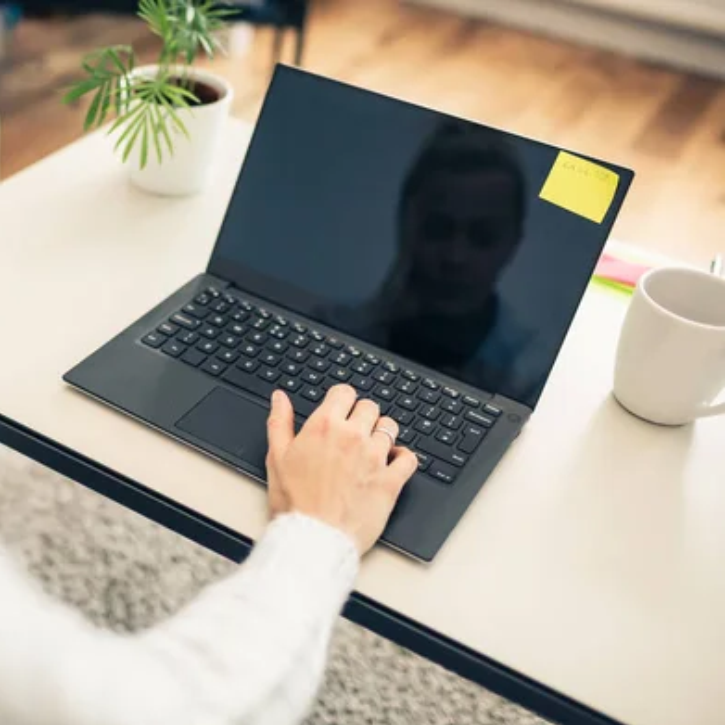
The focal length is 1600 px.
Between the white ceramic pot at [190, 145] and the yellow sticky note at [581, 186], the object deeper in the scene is the white ceramic pot.
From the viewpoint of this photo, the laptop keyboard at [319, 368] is 4 feet away.
